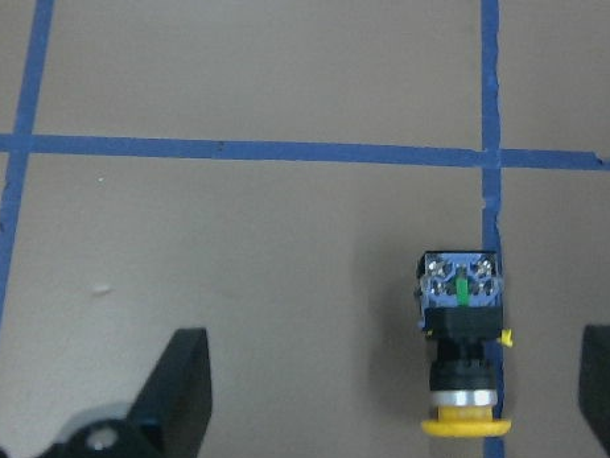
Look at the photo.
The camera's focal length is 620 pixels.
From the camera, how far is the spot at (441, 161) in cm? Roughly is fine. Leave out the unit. 31
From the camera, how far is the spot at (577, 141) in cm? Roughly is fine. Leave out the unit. 31
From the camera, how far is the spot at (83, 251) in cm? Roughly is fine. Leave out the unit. 31
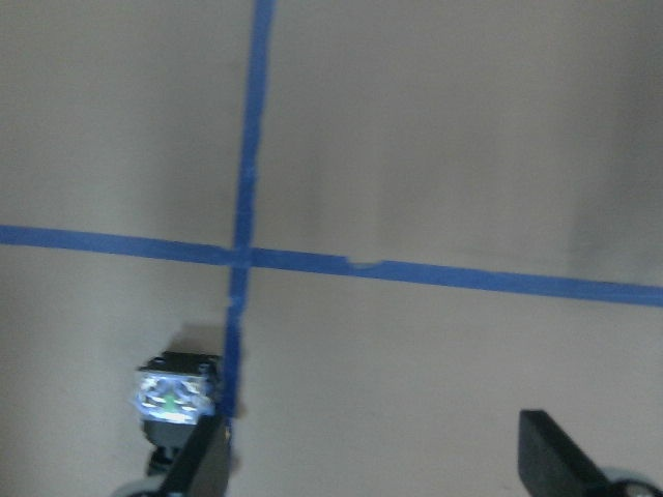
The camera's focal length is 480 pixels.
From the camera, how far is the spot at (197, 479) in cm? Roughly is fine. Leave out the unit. 12
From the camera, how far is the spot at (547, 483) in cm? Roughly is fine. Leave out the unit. 13
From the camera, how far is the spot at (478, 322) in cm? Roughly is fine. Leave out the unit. 28
